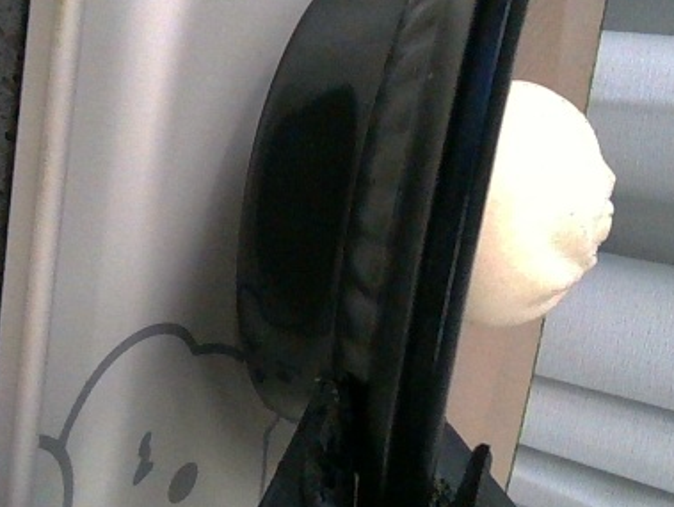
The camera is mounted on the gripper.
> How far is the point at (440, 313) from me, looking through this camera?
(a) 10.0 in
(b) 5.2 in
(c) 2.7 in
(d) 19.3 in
c
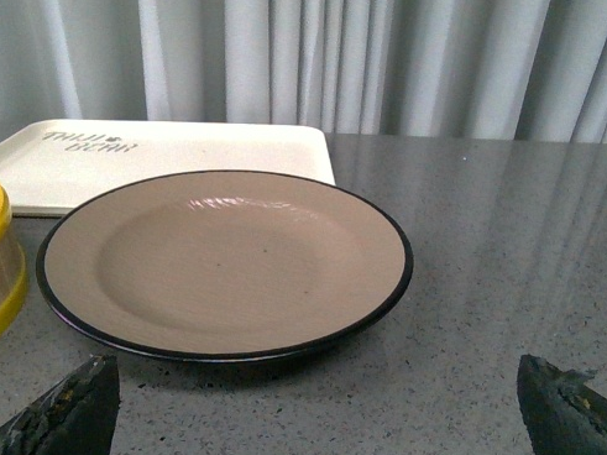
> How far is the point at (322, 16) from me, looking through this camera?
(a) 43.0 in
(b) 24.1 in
b
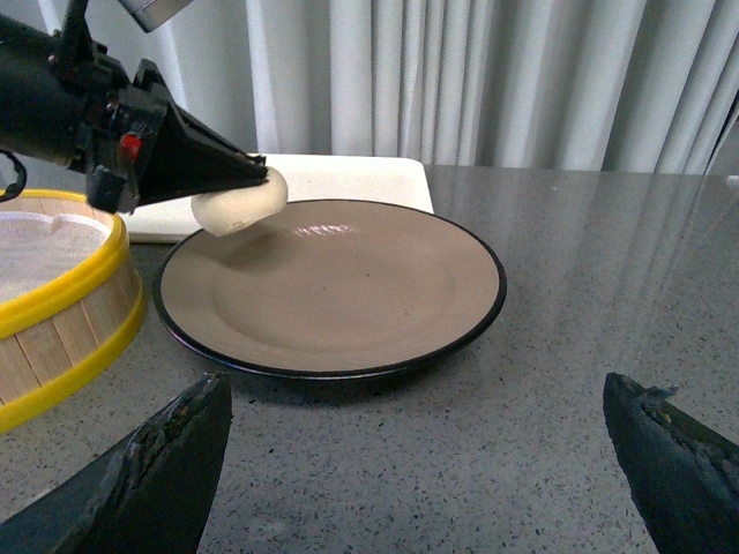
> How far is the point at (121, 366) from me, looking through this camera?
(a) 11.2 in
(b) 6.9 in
a
